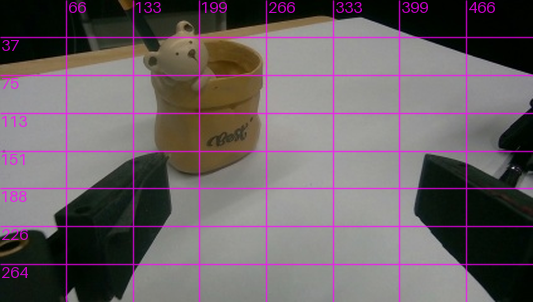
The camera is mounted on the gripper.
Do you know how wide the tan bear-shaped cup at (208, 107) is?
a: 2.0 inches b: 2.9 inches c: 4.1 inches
b: 2.9 inches
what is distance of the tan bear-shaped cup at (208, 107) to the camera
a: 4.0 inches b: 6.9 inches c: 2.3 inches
b: 6.9 inches
